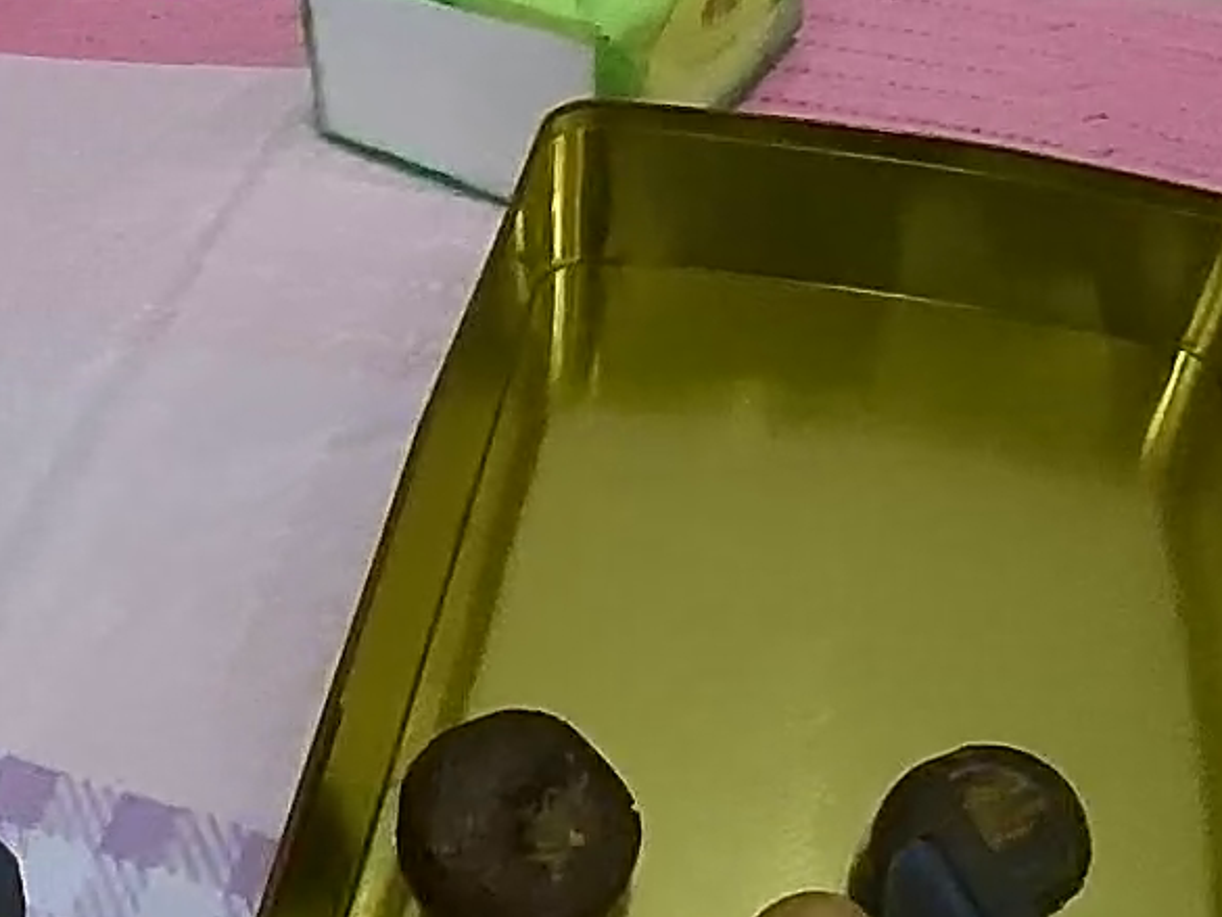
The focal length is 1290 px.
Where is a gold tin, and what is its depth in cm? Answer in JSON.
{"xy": [815, 456], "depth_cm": 27.2}
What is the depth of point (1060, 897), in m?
0.18
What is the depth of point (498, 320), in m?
0.26
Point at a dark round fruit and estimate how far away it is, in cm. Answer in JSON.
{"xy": [514, 824], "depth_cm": 19.2}
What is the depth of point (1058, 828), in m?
0.19
